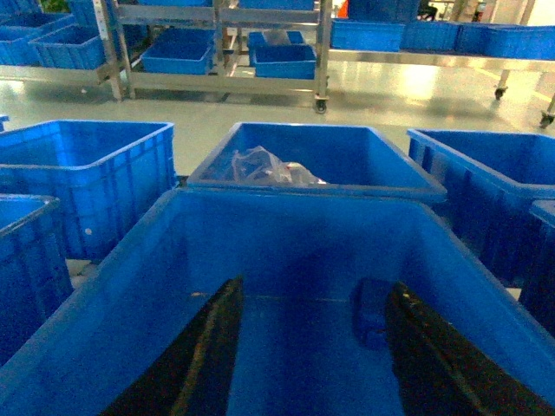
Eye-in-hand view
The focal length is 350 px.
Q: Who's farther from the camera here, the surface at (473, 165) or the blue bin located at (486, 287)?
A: The surface at (473, 165).
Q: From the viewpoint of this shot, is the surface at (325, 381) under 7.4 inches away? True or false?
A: false
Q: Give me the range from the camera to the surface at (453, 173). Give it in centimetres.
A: About 65.2 centimetres from the camera.
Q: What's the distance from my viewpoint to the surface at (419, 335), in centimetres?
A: About 7.7 centimetres from the camera.
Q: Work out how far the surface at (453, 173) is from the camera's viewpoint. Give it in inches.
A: Depth: 25.8 inches.
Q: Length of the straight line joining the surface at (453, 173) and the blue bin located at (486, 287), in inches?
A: approx 16.8 inches
